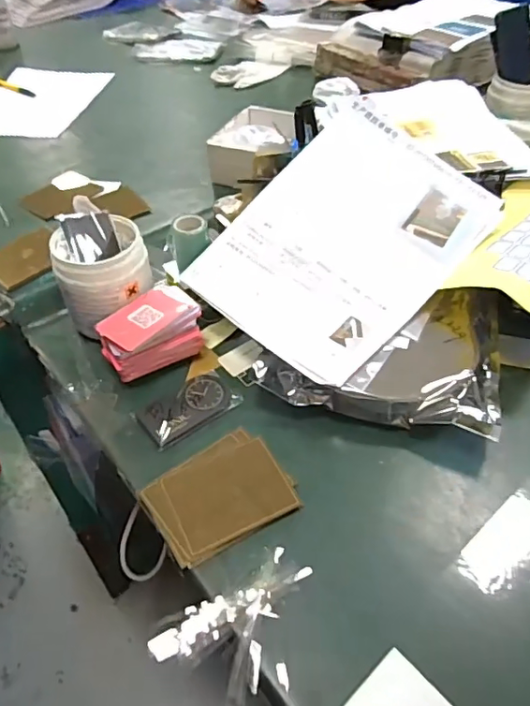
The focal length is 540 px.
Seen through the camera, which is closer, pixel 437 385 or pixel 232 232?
pixel 437 385

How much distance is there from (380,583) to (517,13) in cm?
82.2

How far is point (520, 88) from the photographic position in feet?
2.619

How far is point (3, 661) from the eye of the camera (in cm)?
103.7

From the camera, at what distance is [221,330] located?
595 mm

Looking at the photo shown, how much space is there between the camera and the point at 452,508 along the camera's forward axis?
1.466 ft

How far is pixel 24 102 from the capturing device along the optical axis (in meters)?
0.970

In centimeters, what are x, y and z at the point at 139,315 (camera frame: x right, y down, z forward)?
(-12.5, -3.8, 53.4)

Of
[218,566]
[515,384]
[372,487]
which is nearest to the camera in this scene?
[218,566]

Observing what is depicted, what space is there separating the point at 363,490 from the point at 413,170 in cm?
34.9

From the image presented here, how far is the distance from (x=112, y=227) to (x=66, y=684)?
35.65 inches

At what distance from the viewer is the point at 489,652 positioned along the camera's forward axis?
37.0cm

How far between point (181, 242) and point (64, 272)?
13.0 centimetres

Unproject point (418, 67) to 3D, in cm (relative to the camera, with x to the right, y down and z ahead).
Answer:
(25.2, -47.0, 88.1)

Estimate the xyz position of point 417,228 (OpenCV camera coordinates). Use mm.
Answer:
(161, -131, 567)

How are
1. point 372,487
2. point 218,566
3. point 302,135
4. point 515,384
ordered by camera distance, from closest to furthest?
point 218,566 → point 372,487 → point 515,384 → point 302,135

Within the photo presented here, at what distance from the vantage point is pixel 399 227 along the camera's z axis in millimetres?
567

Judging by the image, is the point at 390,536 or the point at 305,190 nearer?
the point at 390,536

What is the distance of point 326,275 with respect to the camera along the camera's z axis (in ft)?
1.810

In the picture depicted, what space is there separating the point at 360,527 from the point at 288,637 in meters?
0.103

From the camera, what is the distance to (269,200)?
0.583 meters

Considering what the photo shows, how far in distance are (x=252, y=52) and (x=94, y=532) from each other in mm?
984

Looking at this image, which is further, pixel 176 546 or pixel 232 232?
pixel 232 232
